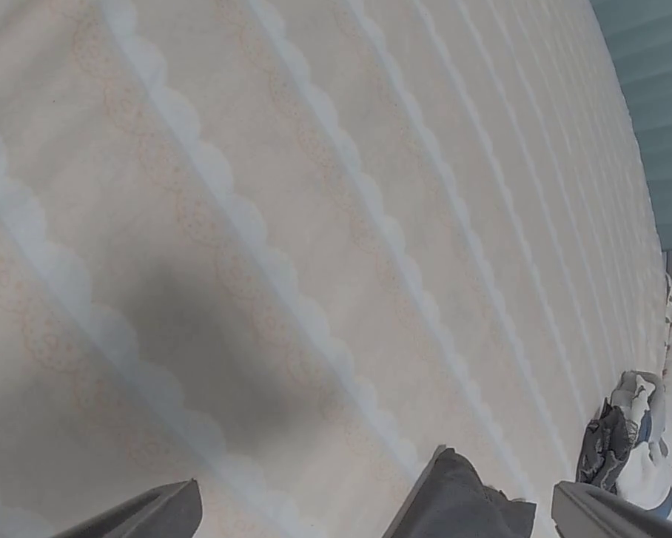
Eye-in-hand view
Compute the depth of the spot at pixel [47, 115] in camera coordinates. It's about 12.7 centimeters away.
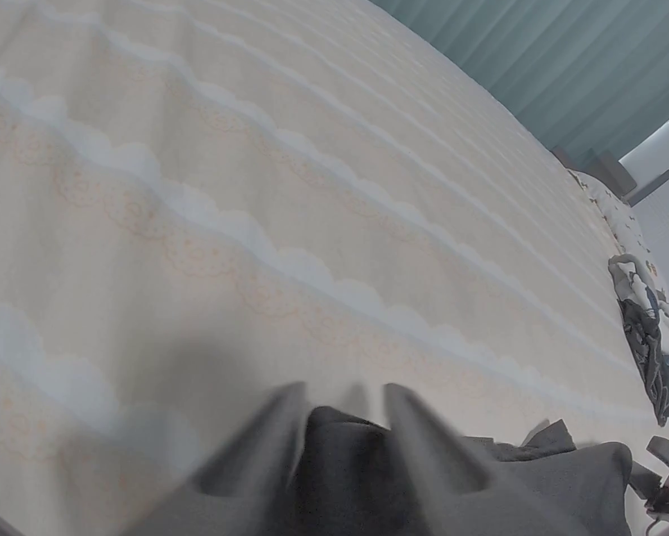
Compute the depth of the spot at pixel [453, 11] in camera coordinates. It's about 91.5 centimeters away.
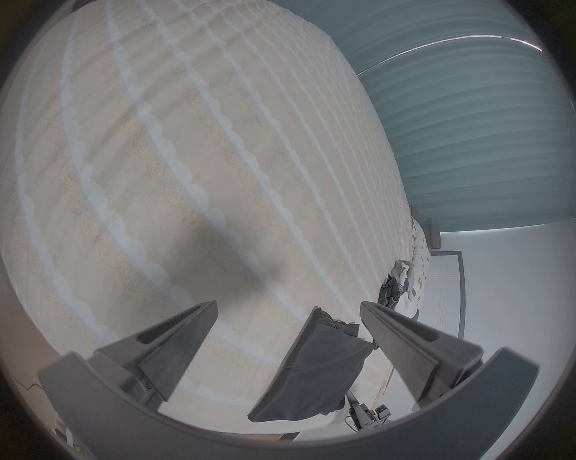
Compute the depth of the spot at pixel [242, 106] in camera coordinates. It's about 17.0 centimeters away.
